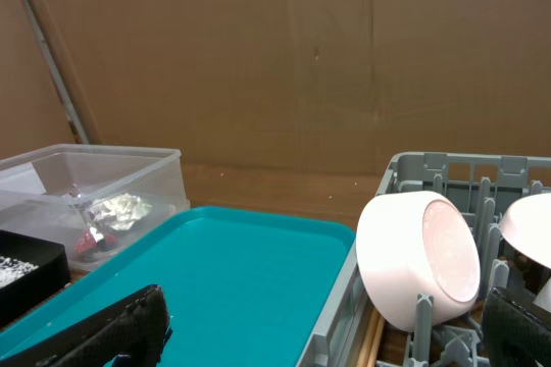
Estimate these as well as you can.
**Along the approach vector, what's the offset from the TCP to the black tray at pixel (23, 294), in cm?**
Still 20.6 cm.

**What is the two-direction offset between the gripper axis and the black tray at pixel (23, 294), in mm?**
Go 335 mm to the left and 194 mm down.

